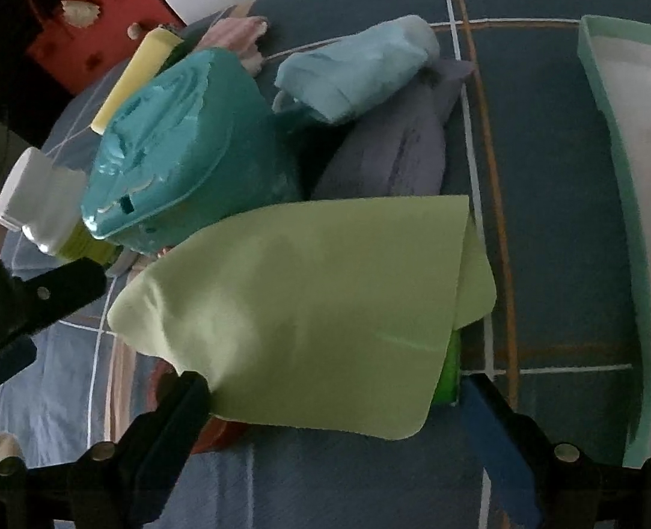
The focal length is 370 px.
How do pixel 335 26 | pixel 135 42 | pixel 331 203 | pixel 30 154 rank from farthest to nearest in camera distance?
pixel 135 42 → pixel 335 26 → pixel 30 154 → pixel 331 203

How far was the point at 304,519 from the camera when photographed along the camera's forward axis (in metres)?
0.130

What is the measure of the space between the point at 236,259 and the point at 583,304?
0.136 metres

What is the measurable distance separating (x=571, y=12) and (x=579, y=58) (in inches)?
2.51

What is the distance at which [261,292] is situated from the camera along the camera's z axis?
0.122 m

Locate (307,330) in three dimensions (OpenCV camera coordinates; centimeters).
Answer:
(-0.6, 2.2, 11.9)

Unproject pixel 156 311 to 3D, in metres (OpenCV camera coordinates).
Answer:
(-0.069, 0.019, 0.138)

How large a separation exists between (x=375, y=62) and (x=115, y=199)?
0.112 m

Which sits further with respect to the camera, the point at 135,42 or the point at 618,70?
the point at 135,42

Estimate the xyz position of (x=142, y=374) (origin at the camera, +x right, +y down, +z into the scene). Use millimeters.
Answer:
(-107, 64, 190)

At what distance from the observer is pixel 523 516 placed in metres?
0.059

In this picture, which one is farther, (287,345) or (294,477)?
(294,477)

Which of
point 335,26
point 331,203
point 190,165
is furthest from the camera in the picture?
point 335,26

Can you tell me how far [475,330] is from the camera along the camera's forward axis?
13.5cm

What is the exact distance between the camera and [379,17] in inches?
8.98

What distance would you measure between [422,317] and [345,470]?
7.3cm

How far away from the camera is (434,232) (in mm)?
121

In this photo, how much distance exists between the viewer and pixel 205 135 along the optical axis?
0.111 metres

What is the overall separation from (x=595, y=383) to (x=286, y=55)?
0.917ft

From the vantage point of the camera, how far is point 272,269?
124 mm

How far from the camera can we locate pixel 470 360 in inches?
5.19

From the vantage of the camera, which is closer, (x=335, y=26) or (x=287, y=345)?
(x=287, y=345)

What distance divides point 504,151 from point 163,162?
0.148m
